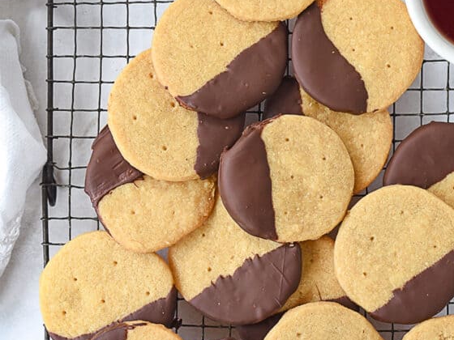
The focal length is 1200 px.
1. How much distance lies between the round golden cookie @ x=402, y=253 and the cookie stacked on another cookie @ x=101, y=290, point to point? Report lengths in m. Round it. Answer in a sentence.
The distance is about 0.14 m.
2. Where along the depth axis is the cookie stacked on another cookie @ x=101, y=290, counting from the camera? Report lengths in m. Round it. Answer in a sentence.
It's roughly 0.55 m from the lens.
